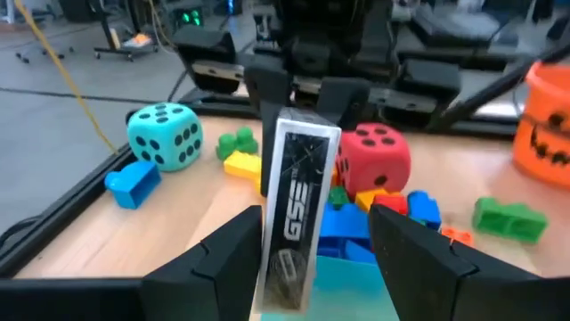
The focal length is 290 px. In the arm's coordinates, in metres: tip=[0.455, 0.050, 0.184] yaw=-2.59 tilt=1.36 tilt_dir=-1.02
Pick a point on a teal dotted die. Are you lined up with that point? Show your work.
Teal dotted die: pixel (165, 134)
Spot straight below the gripper: (313, 213)
Offset right in the image ≈ -0.181 m
Offset up in the image ≈ 0.277 m
Image right, in the arm's axes = (cos(yaw), sin(yaw)) = (cos(-2.59), sin(-2.59)) = (-0.852, -0.524)
Image up, in the arm's axes = (-sin(yaw), cos(yaw)) = (0.524, -0.852)
Move = offset right × image right + offset up × image up = -0.181 × (-0.852, -0.524) + 0.277 × (0.524, -0.852) = (0.299, -0.141) m
New position = tip + move = (0.455, 0.050) + (0.299, -0.141) = (0.754, -0.091) m
Distance to move = √(0.299² + (-0.141)²) = 0.331 m
Lined up (within 0.02 m)? 0.331 ≥ 0.02, so no
